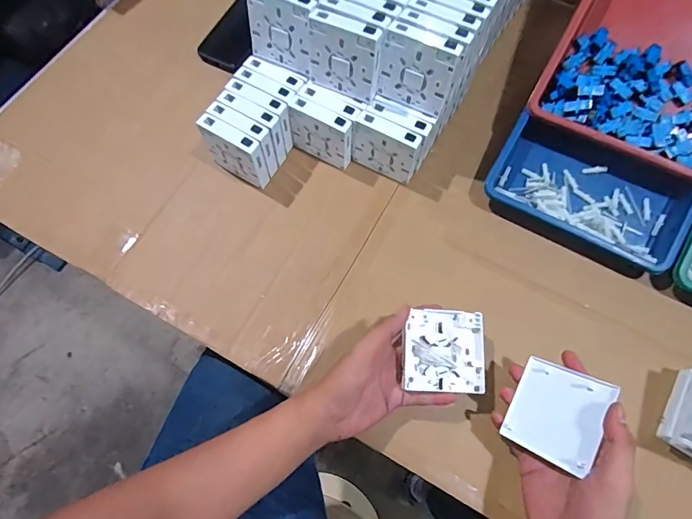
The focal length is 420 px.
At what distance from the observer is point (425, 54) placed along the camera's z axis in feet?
1.52

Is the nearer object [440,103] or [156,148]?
[440,103]

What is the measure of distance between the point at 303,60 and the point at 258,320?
1.096ft

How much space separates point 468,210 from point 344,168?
0.602 ft

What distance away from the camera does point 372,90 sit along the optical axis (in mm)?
524

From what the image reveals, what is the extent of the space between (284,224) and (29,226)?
352 mm

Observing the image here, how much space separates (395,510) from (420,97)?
40.77 inches

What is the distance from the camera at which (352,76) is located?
0.50 meters

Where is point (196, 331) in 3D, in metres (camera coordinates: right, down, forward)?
(-0.182, 0.088, 0.507)

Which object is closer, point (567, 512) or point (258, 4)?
point (567, 512)

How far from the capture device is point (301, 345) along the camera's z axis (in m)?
0.50

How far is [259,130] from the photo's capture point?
0.52 m

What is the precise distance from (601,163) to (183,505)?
61.8cm

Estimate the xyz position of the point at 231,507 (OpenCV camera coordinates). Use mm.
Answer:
(-99, 216, 362)

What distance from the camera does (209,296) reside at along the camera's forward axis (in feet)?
1.75

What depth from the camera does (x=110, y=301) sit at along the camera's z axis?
125.3cm

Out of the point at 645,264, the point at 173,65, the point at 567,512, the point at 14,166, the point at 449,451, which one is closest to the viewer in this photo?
the point at 567,512

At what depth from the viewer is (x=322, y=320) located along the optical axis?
51.7 cm

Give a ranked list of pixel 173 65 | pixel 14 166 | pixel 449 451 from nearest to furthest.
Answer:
pixel 449 451, pixel 14 166, pixel 173 65

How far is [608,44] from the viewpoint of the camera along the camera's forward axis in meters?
0.54

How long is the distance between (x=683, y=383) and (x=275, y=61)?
2.049 feet

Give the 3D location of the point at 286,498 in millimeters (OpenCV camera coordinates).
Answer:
(-61, 244, 425)
